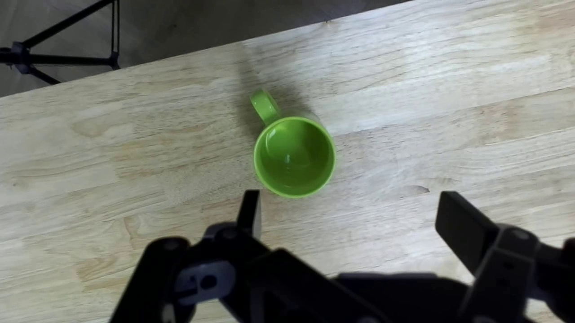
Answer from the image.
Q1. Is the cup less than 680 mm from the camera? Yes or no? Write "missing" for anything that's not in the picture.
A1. yes

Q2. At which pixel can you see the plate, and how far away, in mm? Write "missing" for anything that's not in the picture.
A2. missing

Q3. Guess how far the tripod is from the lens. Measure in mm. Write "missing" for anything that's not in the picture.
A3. ~675 mm

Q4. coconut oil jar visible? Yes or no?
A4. no

